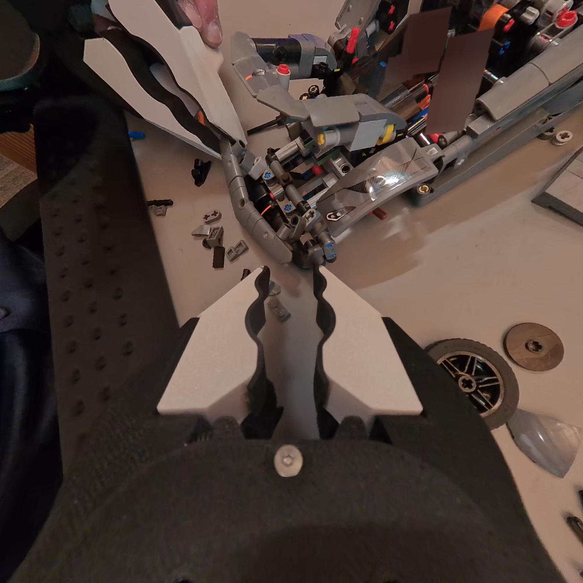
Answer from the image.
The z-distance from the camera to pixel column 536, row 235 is 137 mm.
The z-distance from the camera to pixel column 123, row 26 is 138 mm.
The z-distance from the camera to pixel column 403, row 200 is 162 mm.
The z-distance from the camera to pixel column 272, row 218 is 172 mm.
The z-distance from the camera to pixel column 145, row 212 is 212 mm.
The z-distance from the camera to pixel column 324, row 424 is 142 mm.
